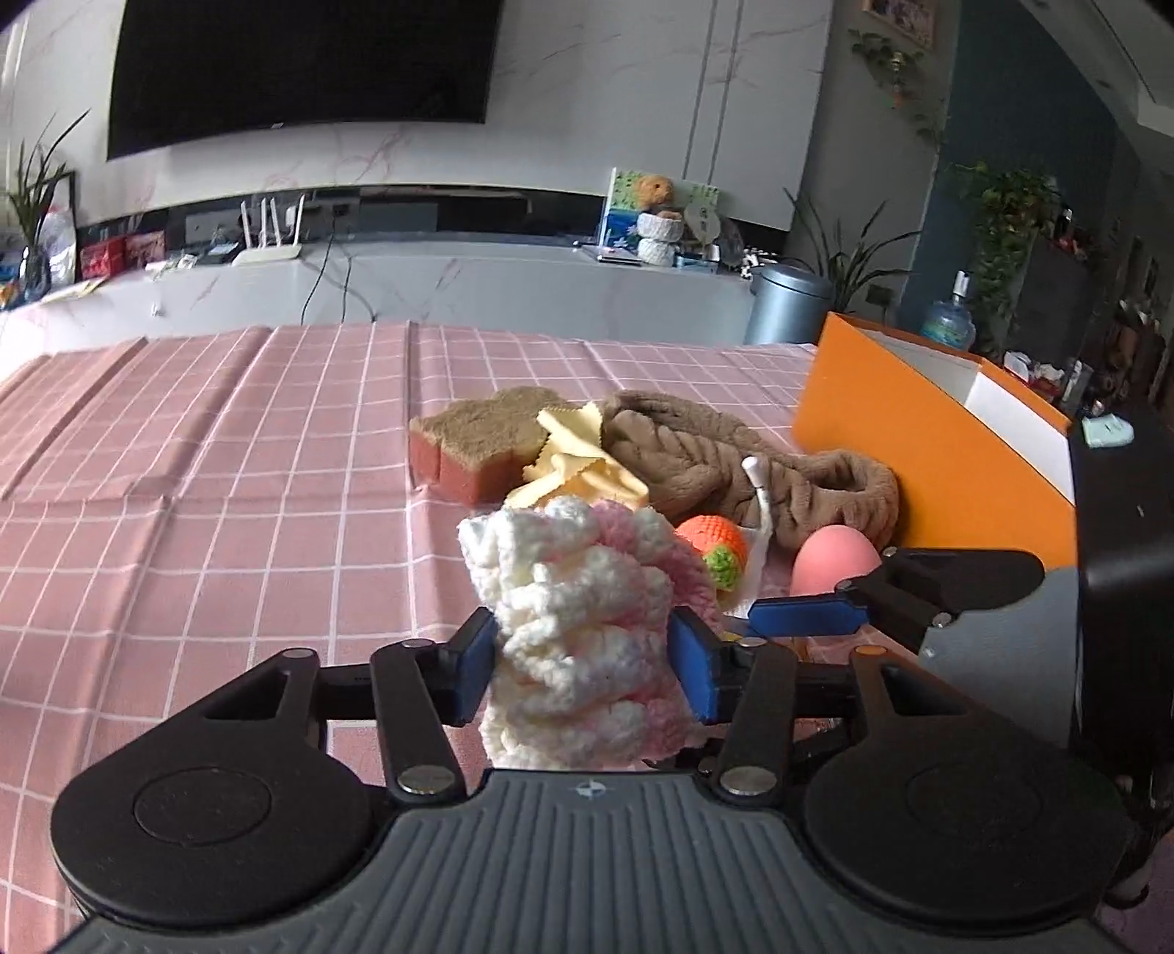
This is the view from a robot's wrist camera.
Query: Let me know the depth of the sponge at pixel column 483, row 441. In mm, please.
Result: Roughly 308 mm from the viewpoint.
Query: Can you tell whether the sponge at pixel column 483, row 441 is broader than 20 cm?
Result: no
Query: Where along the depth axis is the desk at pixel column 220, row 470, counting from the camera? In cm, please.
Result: 30.5 cm, roughly.
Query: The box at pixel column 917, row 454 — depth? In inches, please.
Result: I'd say 11.9 in.
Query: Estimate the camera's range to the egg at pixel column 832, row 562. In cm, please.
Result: Approximately 25.6 cm.
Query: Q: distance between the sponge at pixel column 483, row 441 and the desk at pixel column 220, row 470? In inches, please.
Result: roughly 7.3 in
